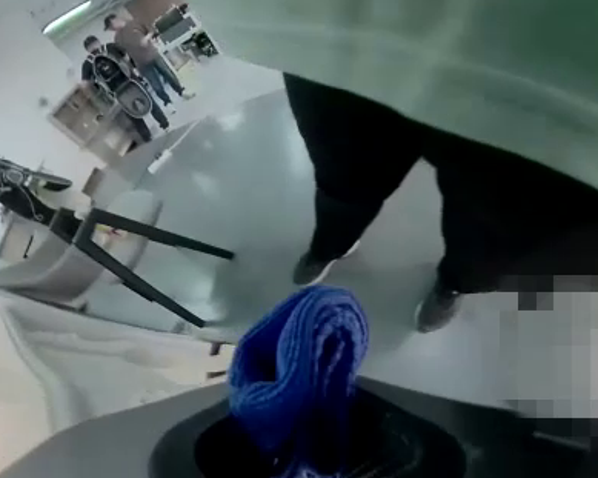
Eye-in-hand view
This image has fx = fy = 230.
Operator: From this vantage point, how far off is the blue cloth at (x=302, y=368)? [mm] Reply in plain English.
Robot: Roughly 72 mm.
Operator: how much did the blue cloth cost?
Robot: can't tell from the photo
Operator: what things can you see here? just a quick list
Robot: blue cloth, chair, people, dark trousers, shoes, floor
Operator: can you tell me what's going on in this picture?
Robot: a tilted view of a room shows a folded blue cloth at the gripper, someone's legs in dark trousers close by, and two people standing in the background.
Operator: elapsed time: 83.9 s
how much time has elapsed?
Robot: 83.9 seconds have elapsed.
